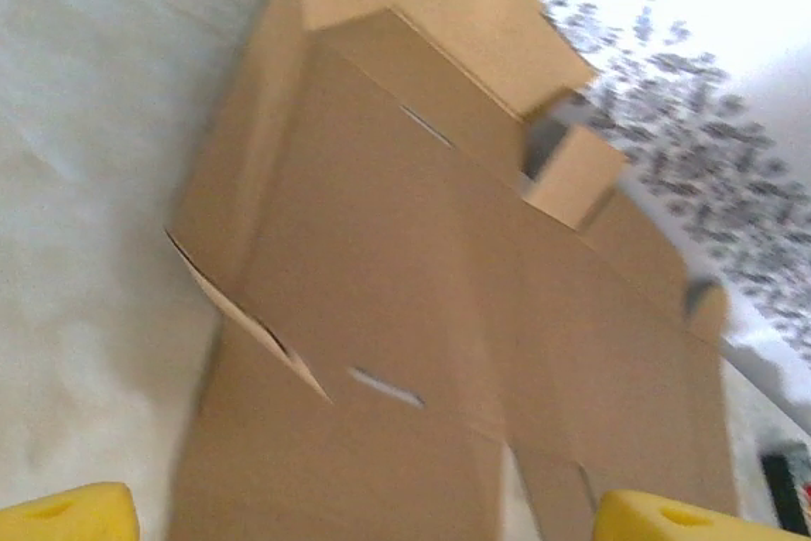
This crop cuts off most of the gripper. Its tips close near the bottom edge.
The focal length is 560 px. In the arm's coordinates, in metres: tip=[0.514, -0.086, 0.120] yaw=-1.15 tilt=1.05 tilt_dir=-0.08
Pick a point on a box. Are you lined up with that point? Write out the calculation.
Box: pixel (431, 308)
Where the gripper would land if lowered straight down: (155, 527)
Gap right in the picture ≈ 0.111 m
Gap up in the picture ≈ 0.099 m
Picture right, in the arm's axes = (cos(yaw), sin(yaw)) = (cos(-1.15), sin(-1.15)) = (0.408, -0.913)
Picture up, in the arm's axes = (-sin(yaw), cos(yaw)) = (0.913, 0.408)
Move = gap right × picture right + gap up × picture up = 0.111 × (0.408, -0.913) + 0.099 × (0.913, 0.408) = (0.136, -0.061) m
New position = tip + move = (0.514, -0.086) + (0.136, -0.061) = (0.650, -0.147) m
Distance to move = √(0.136² + (-0.061)²) = 0.149 m
Lined up (within 0.02 m)? 0.149 ≥ 0.02, so no
